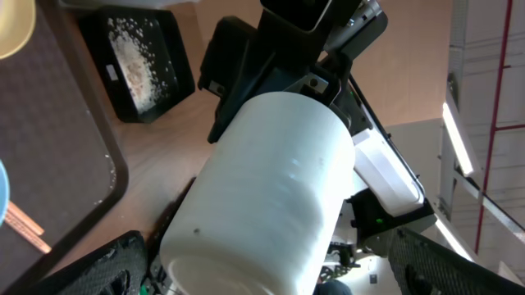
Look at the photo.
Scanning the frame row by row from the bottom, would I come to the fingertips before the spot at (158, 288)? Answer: No
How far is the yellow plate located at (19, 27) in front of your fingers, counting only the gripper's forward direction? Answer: 9.3 inches
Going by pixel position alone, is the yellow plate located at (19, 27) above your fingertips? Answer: Yes
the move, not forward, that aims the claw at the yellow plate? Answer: Left 10.2 inches and up 2.5 inches
